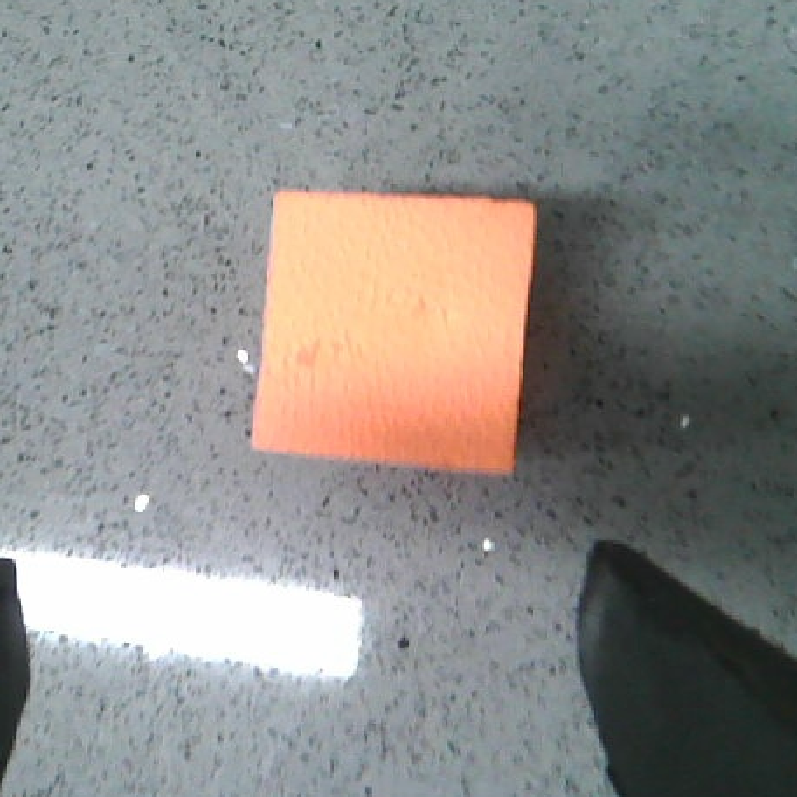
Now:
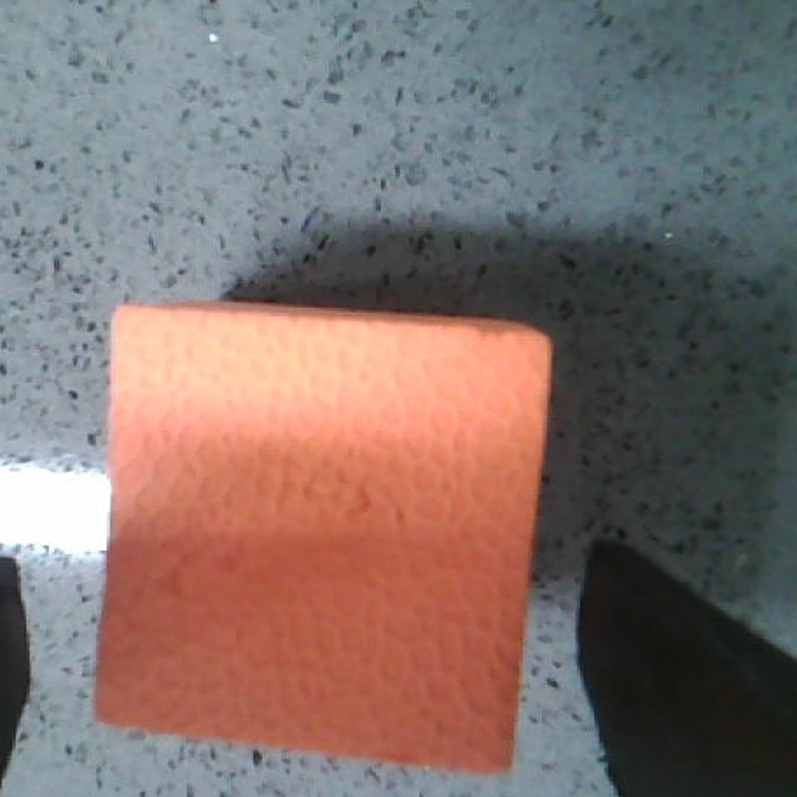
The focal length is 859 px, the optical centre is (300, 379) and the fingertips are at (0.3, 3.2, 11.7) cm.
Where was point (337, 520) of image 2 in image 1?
[406, 316]
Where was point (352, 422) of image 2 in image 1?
[415, 257]
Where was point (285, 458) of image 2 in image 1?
[375, 280]
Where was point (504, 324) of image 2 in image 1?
[507, 198]
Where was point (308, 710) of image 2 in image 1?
[386, 433]
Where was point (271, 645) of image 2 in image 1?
[364, 394]
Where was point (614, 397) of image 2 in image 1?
[591, 307]
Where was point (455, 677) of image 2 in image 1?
[478, 409]
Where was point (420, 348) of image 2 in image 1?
[457, 212]
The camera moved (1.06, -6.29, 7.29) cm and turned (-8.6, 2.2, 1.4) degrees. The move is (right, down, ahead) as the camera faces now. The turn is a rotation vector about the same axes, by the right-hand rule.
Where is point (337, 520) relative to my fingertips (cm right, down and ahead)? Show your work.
Same point in image 1: (406, 316)
Lens distortion: small
Corrected for the turn = (406, 316) rotated by (8.6, -2.2, -1.4) degrees = (371, 182)
Parallax in y = 182 − 520 = -338 px
Pixels from centre = 182 − 379 = -197 px
Depth = (focal length × move down − pixels from centre × move ahead) ÷ parallax = (859 × (-6.29) − (-197) × 7.29) ÷ (-338) = (-5403.11 − (-1436.13)) ÷ (-338) = -3966.98 ÷ (-338) = 11.7 cm
Right of the camera = (x − centre x) × depth ÷ focal length = (337 − 300) × 11.7 ÷ 859 = 0.5 cm
Down from the camera = (y − centre y) × depth ÷ focal length = (520 − 379) × 11.7 ÷ 859 = 1.9 cm
Offset = (right, down, depth) − fingertips = (0.5, 1.9, 11.7) − (0.3, 3.2, 11.7) = (0.2, -1.3, 0.0) cm
Would closing now pinch that exact spot? maybe
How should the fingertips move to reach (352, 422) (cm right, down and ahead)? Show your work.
Same point in image 1: (415, 257)
Lens distortion: small
Corrected for the turn = (415, 257) rotated by (8.6, -2.2, -1.4) degrees = (380, 120)
Parallax in y = 120 − 422 = -302 px
Pixels from centre = 120 − 379 = -259 px
Depth = (focal length × move down − pixels from centre × move ahead) ÷ parallax = (859 × (-6.29) − (-259) × 7.29) ÷ (-302) = (-5403.11 − (-1888.11)) ÷ (-302) = -3515 ÷ (-302) = 11.6 cm
Right of the camera = (x − centre x) × depth ÷ focal length = (352 − 300) × 11.6 ÷ 859 = 0.7 cm
Down from the camera = (y − centre y) × depth ÷ focal length = (422 − 379) × 11.6 ÷ 859 = 0.6 cm
Offset = (right, down, depth) − fingertips = (0.7, 0.6, 11.6) − (0.3, 3.2, 11.7) = (0.4, -2.6, -0.1) cm
Would closing now pinch that exact spot? no
